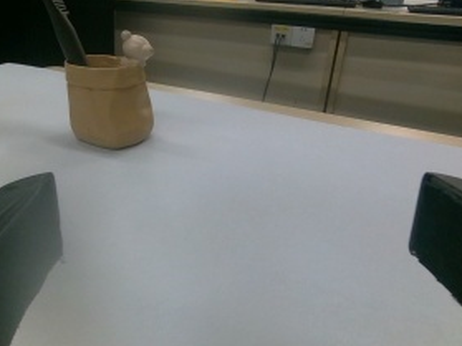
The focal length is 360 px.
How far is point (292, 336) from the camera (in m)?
0.17
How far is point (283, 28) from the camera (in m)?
1.42
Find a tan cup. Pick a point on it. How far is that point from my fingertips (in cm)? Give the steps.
Where the fingertips would meet: pixel (230, 181), depth ≈ 11.2 cm
Tan cup: pixel (108, 90), depth ≈ 32.6 cm
Ahead = object depth − fingertip depth = 32.6 − 11.2 = 21.4 cm
Right of the fingertips ≈ -9.3 cm
Down from the fingertips ≈ -7.0 cm
Straight-line distance = √(ahead² + right² + down²) = √(21.4² + (-9.3)² + (-7.0)²) = 24.4 cm
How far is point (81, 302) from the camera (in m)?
0.19
